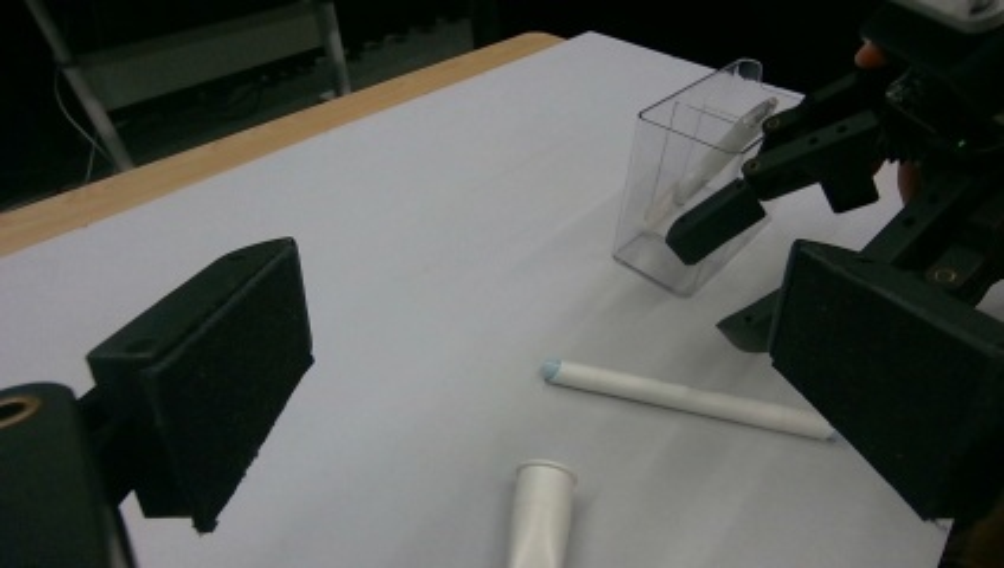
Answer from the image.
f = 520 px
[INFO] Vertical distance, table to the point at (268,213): 0 millimeters
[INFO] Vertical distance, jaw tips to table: 151 millimeters
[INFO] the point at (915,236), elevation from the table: 126 millimeters
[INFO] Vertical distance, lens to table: 230 millimeters
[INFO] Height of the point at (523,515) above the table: 22 millimeters
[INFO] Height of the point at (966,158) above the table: 144 millimeters
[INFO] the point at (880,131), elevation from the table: 139 millimeters
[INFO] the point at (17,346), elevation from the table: 0 millimeters
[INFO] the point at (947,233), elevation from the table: 126 millimeters
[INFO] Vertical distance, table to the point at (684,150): 94 millimeters
